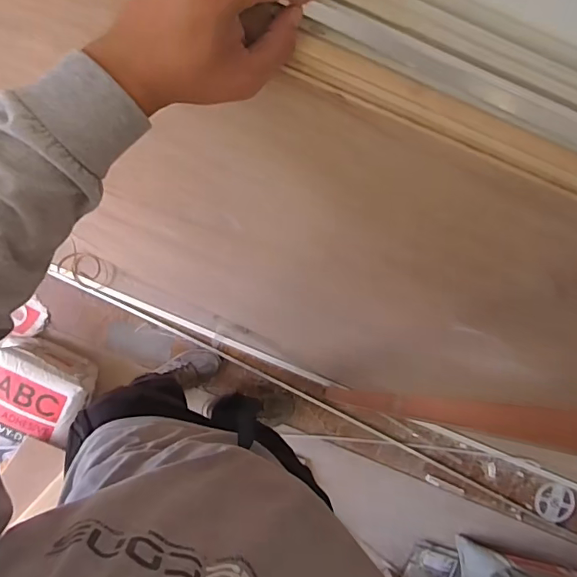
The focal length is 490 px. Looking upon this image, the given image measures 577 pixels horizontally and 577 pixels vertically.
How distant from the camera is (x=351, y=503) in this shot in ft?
5.059

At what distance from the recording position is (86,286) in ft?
4.738

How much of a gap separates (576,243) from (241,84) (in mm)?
306

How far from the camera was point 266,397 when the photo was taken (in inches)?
58.06

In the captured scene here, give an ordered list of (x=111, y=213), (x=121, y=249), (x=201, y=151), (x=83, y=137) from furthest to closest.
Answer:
(x=121, y=249) > (x=111, y=213) > (x=201, y=151) > (x=83, y=137)

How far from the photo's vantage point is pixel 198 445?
1.751 feet

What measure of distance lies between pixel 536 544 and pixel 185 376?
120.6cm

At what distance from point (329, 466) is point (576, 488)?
77.7cm

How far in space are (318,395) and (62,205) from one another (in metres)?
1.277

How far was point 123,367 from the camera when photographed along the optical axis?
1487 mm

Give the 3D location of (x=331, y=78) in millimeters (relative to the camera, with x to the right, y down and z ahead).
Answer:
(30, -147, 353)

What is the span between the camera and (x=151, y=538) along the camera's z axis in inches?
11.87

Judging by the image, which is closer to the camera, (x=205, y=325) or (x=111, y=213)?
(x=111, y=213)

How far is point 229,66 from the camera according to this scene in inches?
12.32

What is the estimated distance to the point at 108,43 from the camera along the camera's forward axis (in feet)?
0.992

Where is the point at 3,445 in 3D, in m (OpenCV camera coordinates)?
(-0.729, 0.400, 1.211)

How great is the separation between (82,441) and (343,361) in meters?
0.877

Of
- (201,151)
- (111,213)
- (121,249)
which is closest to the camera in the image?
(201,151)

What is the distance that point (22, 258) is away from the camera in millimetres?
313

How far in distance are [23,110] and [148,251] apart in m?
1.187

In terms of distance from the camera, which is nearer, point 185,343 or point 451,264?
point 451,264

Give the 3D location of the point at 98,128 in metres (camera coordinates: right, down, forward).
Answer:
(-0.119, -0.099, 0.304)

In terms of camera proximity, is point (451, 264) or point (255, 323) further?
point (255, 323)
